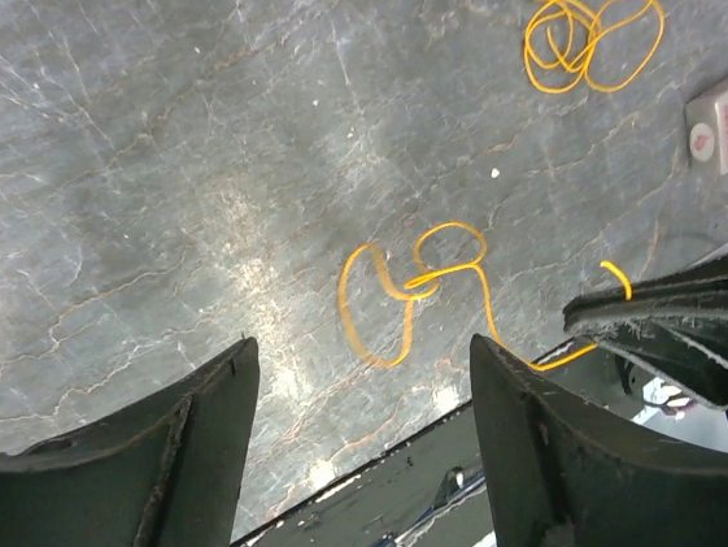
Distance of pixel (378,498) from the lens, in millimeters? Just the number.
330
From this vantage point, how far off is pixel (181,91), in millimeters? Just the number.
236
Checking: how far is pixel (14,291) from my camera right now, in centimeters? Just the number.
21.4
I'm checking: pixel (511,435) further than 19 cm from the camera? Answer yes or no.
no
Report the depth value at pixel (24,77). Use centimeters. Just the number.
20.5
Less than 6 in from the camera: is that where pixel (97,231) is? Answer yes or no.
no
